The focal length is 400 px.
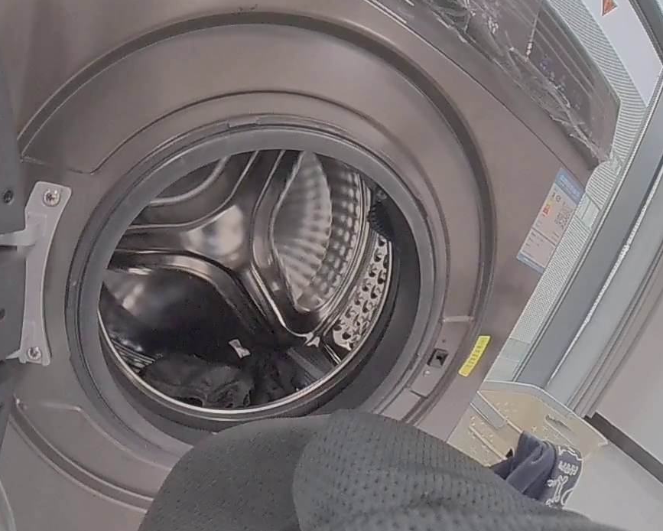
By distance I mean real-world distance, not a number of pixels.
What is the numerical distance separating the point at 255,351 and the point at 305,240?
7.53 inches

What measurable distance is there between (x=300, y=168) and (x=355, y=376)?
12.72 inches

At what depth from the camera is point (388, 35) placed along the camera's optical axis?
27.1cm

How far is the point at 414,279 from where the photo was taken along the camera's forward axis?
0.376 meters

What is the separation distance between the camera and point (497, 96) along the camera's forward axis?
1.056ft

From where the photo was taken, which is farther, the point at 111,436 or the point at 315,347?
the point at 315,347

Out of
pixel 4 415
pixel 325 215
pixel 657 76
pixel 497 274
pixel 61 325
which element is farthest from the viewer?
pixel 657 76

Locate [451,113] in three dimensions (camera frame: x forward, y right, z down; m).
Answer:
(0.316, 0.096, -0.127)

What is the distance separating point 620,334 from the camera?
1.730 m

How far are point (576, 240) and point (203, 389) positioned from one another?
1.955 metres

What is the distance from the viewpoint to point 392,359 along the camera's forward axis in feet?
1.313

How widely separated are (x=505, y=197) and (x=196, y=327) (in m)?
0.480

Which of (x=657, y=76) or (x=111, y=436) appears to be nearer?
(x=111, y=436)

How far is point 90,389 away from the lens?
10.68 inches

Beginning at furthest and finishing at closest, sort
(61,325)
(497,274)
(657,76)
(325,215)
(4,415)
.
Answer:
(657,76), (325,215), (497,274), (61,325), (4,415)

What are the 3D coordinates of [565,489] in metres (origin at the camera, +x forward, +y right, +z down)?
(0.550, 0.413, 0.374)

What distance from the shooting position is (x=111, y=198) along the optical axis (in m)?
0.241

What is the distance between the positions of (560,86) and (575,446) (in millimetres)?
860

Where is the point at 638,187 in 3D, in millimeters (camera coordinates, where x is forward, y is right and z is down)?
(1716, 1539, -469)

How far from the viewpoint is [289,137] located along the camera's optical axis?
275mm

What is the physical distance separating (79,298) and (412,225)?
0.868 ft

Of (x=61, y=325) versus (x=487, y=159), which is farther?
(x=487, y=159)

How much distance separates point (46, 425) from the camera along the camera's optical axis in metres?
0.268
